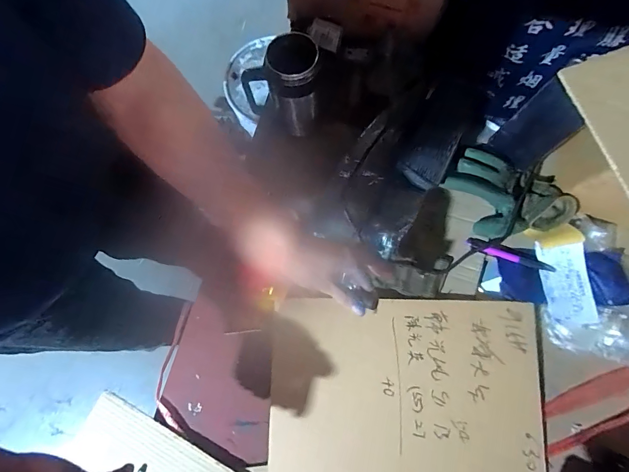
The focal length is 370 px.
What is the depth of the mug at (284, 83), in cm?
57.7
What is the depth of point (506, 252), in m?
0.563
